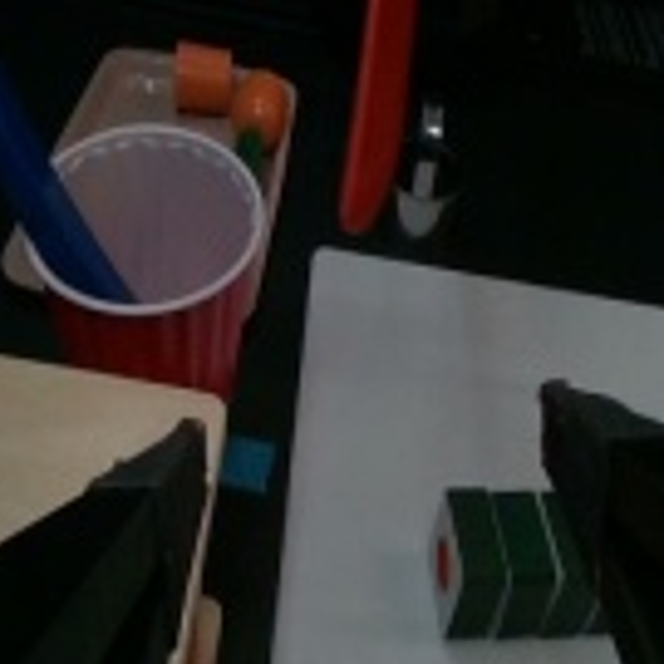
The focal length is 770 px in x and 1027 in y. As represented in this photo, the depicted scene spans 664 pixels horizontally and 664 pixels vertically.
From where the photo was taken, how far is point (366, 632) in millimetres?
364

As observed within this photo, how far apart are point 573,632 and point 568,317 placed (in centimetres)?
18.1

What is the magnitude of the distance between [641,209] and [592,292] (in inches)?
3.92

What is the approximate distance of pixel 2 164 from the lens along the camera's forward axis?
29.2cm

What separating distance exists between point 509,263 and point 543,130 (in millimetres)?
142

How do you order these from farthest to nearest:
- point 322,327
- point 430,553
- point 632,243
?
point 632,243 > point 322,327 > point 430,553

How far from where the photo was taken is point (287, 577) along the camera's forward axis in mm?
375

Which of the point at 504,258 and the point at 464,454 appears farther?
the point at 504,258

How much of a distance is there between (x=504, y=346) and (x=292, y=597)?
0.189 metres

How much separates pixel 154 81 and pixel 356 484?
31.5cm

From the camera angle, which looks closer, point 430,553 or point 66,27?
point 430,553

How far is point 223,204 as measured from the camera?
0.367 metres

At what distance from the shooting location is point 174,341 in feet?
1.014

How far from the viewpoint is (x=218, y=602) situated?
0.362m

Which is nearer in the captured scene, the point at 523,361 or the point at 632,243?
the point at 523,361

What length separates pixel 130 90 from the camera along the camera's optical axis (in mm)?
587

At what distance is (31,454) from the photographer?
25.0 centimetres

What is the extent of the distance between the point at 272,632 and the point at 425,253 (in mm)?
235

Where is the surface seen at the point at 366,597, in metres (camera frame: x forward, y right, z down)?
(0.373, 0.017, 0.096)

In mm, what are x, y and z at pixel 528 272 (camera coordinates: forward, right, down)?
(524, 135, -31)

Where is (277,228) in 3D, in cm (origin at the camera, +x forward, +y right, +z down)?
(51.9, -3.6, -5.2)

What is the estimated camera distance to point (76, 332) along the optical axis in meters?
0.307

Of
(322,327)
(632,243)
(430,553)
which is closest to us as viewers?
(430,553)
